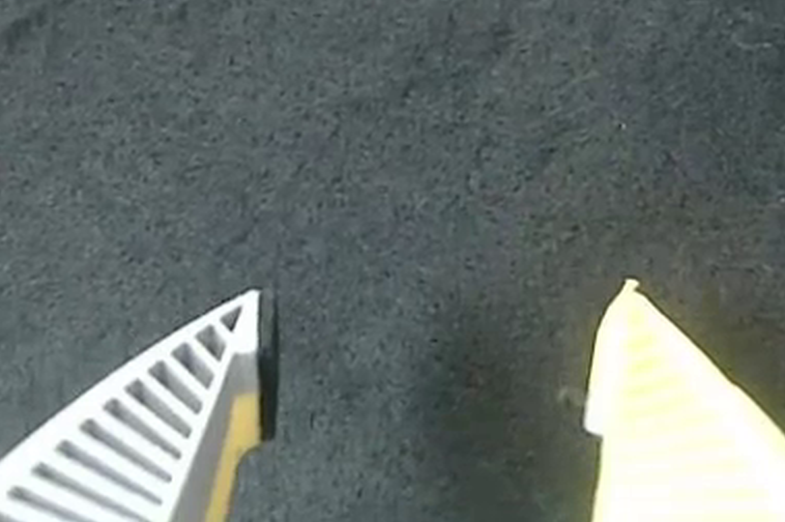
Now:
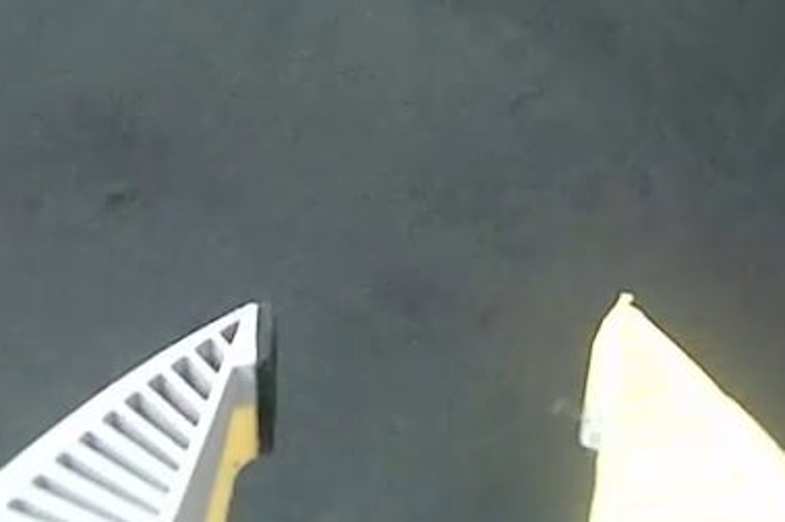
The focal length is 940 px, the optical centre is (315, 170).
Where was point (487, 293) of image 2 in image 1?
[519, 20]
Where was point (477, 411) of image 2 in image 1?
[537, 177]
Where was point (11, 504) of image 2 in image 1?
on the gripper
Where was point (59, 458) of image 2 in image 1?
on the gripper
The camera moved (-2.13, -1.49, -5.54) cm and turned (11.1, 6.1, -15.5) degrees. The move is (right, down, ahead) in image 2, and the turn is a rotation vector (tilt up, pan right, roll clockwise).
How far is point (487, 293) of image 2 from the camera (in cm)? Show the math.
Same point in image 1: (519, 20)
Lens distortion: small
With the camera's turn undone = (519, 20) rotated by (-11.1, -6.1, 15.5) degrees = (424, 247)
Shift in x = 424 − 487 = -63 px
Pixels from centre = 424 − 315 = 109 px
Depth = (focal length × move right − pixels from centre × move ahead) / shift = (940 × (-2.13) − 109 × (-5.54)) / (-63) = (-2002.2 − (-603.86)) / (-63) = -1398.34 / (-63) = 22.2 cm
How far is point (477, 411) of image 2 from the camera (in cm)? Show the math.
Same point in image 1: (537, 177)
Lens distortion: small
With the camera's turn undone = (537, 177) rotated by (-11.1, -6.1, 15.5) degrees = (404, 404)
Shift in x = 404 − 477 = -73 px
Pixels from centre = 404 − 315 = 89 px
Depth = (focal length × move right − pixels from centre × move ahead) / shift = (940 × (-2.13) − 89 × (-5.54)) / (-73) = (-2002.2 − (-493.06)) / (-73) = -1509.14 / (-73) = 20.7 cm
